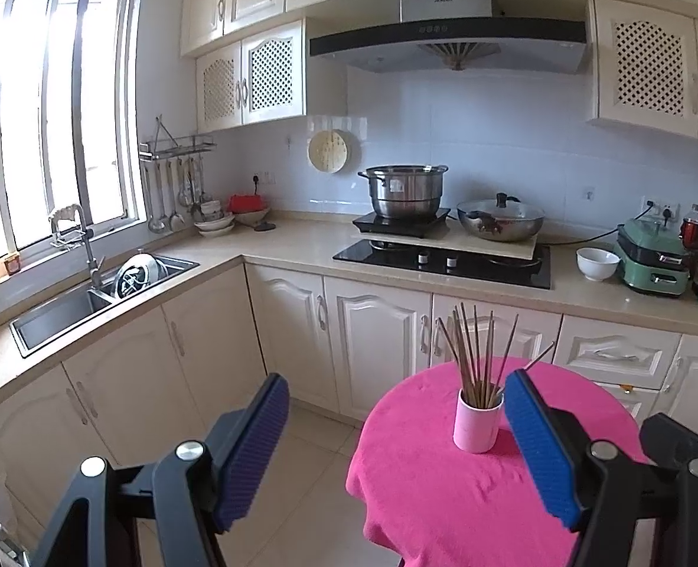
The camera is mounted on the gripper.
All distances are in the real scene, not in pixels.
The distance from pixel (463, 241) to pixel (267, 533) is 123.2cm.
Between pixel (290, 356) and pixel (516, 348), the one closer to the camera is pixel (516, 348).
Pixel (463, 241) has a depth from the camera of 115.1cm.
Of pixel (143, 284) and pixel (267, 533), the one sitting further away is pixel (143, 284).
